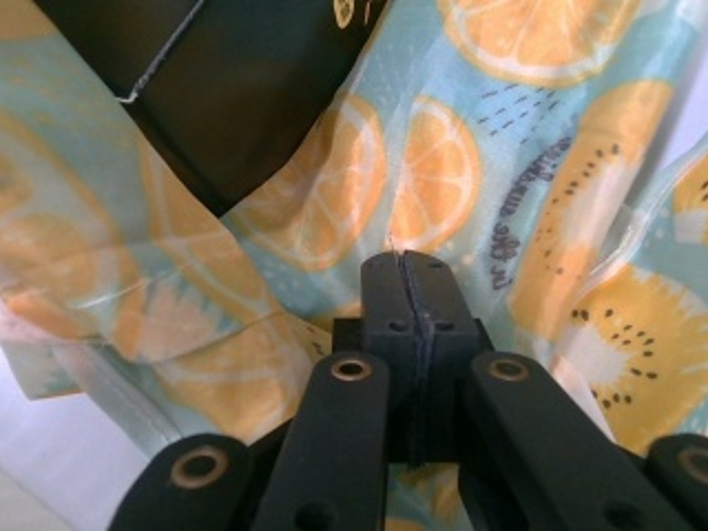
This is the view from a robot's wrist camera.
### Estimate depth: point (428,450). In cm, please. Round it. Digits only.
8

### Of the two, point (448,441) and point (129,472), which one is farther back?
point (129,472)

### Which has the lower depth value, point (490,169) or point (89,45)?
point (89,45)

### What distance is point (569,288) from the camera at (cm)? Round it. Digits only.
10

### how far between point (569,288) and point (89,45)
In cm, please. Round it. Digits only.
10

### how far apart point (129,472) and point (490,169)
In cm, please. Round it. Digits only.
12

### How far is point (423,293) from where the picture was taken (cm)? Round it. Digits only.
9

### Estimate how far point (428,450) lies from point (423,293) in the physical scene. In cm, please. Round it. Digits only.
3

